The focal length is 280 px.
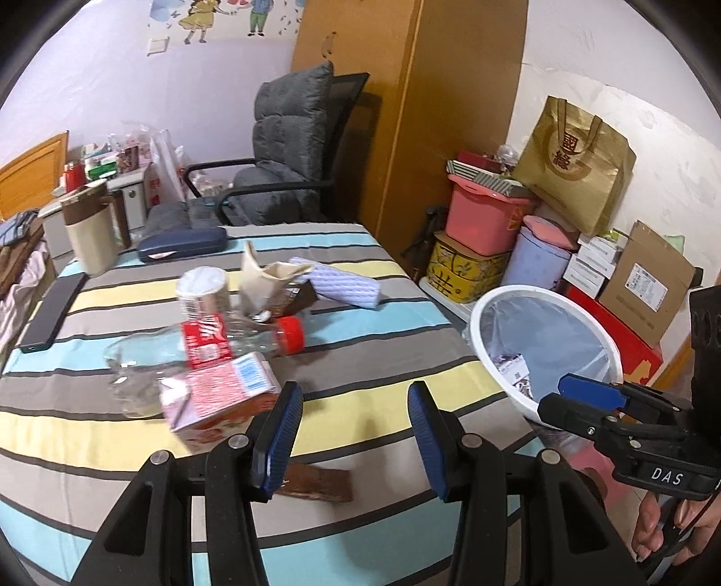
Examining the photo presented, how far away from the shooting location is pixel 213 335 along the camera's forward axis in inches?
6.66

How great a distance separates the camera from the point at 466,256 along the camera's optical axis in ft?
2.564

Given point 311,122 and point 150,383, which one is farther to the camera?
point 311,122

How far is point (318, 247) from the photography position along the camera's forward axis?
1.388ft

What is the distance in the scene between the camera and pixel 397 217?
2.514 feet

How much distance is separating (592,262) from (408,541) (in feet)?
2.584

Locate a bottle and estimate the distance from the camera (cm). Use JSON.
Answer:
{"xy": [253, 338], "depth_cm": 19.8}

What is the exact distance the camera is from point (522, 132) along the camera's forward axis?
0.721 metres

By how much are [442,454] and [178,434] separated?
13.6 cm

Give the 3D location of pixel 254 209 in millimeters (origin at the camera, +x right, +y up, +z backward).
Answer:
(-232, 241, -563)

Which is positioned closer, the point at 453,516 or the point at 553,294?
the point at 453,516

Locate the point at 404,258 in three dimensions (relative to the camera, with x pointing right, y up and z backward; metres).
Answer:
(0.155, 0.189, -0.891)

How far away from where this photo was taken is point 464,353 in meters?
0.279

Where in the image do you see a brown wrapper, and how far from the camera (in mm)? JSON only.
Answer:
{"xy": [320, 485], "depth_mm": 153}

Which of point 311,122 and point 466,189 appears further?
point 466,189

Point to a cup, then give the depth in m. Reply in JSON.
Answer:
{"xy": [203, 289], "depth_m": 0.204}

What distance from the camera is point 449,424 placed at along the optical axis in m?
0.089

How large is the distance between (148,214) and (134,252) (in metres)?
0.439

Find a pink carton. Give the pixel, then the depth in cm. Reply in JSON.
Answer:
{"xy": [221, 397], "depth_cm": 14.1}

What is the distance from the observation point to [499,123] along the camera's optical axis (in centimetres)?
71.7

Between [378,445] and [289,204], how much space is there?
0.547 m
